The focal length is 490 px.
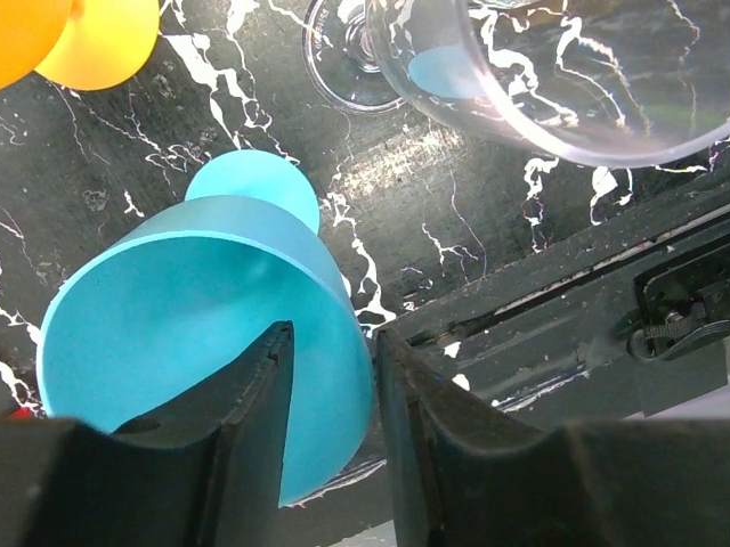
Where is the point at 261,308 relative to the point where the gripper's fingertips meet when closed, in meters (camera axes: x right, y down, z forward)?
(-0.030, -0.006, 0.038)

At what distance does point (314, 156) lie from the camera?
26.6cm

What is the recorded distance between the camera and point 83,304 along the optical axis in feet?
0.414

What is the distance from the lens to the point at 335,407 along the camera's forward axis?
0.488 ft

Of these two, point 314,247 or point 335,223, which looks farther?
point 335,223

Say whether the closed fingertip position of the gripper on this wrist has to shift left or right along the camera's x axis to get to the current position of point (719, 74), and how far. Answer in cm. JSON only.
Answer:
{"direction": "right", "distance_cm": 5.9}

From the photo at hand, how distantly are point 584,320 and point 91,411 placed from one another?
0.300m

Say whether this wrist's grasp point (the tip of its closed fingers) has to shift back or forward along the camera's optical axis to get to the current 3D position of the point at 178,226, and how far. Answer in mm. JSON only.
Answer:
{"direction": "back", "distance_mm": 37}

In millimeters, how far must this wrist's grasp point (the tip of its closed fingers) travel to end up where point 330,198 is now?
141

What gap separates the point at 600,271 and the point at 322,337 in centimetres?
22.6

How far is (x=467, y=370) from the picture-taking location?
1.100 feet

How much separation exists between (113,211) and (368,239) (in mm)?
142

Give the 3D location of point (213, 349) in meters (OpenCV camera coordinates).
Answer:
(-0.054, 0.027, 0.172)

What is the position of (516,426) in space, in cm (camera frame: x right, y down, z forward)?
(2.3, 2.4, 7.7)

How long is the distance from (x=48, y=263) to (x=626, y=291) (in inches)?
13.90

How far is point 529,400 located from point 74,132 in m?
0.326

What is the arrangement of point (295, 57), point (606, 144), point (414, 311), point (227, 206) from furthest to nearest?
point (414, 311) → point (295, 57) → point (227, 206) → point (606, 144)

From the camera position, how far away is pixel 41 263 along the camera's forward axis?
0.264 m

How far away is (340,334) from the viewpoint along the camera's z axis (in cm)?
15.5

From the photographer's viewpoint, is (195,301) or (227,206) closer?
(227,206)

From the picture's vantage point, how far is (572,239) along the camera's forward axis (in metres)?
0.309

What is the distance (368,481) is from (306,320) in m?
0.222

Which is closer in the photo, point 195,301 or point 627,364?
point 195,301

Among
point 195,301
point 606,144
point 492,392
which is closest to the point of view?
point 606,144

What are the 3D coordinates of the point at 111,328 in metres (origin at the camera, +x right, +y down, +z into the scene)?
(-0.074, 0.016, 0.139)

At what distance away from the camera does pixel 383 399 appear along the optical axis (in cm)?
12.2

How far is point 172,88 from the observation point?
0.243 meters
